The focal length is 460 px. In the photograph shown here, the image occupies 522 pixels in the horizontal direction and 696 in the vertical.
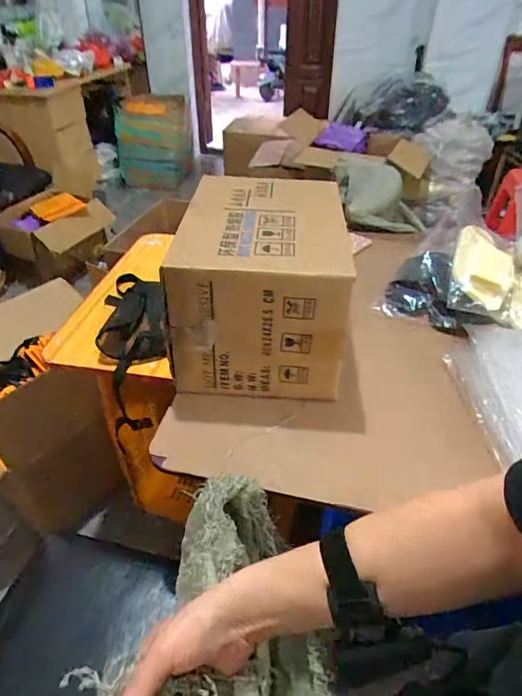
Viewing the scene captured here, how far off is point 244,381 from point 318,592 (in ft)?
1.54

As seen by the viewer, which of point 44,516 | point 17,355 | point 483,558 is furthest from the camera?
point 17,355

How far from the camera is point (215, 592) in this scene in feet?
1.12

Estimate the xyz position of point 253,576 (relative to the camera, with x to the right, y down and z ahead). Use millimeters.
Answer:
(-6, 174, 347)

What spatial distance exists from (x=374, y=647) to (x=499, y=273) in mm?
801

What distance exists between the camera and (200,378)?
2.581 feet

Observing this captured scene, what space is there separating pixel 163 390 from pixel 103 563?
12.93 inches

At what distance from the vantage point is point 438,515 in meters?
0.31

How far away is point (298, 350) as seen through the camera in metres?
0.73

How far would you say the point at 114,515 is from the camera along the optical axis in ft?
4.13

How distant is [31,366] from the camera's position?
1.38 meters

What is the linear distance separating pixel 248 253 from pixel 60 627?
0.69m

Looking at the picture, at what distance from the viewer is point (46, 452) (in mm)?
1146

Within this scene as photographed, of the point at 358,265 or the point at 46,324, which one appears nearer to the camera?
the point at 358,265

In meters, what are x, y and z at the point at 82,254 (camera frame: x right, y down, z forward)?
(-1.050, -0.547, 2.682)

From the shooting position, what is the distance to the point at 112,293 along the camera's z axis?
3.551ft

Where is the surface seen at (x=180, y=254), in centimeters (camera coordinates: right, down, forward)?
(-15.9, -18.5, 90.6)

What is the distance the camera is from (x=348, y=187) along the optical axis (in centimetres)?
168.8

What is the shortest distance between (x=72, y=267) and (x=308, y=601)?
258.1 cm

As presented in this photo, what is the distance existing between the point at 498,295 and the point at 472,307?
7.3 centimetres

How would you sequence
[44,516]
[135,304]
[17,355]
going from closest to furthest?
[135,304] < [44,516] < [17,355]

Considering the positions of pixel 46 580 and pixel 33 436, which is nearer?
pixel 46 580

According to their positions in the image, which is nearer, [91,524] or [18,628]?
[18,628]
